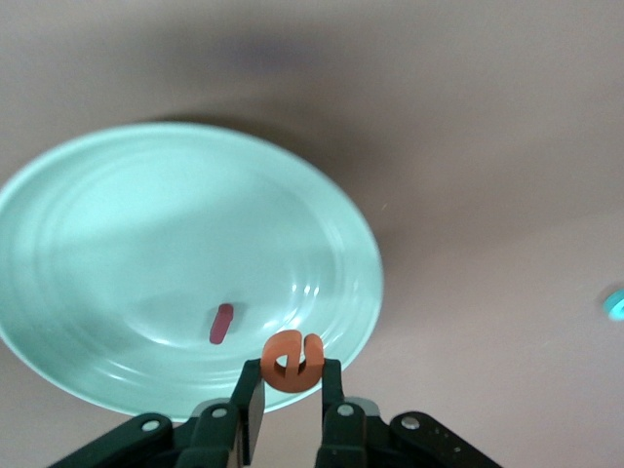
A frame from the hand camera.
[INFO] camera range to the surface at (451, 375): 0.304 m
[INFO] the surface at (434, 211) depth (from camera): 0.217 m
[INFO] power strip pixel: power strip not found
